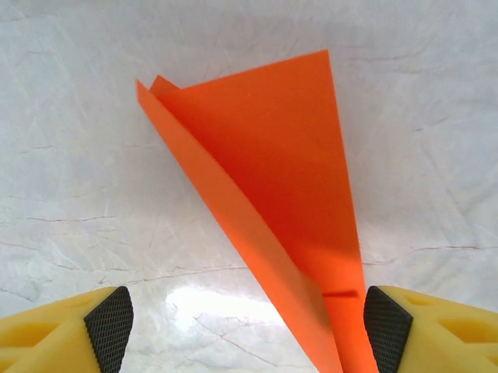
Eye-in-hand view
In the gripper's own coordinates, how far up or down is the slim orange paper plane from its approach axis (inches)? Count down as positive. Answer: -1.4
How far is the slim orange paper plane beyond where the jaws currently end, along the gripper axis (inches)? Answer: 2.4
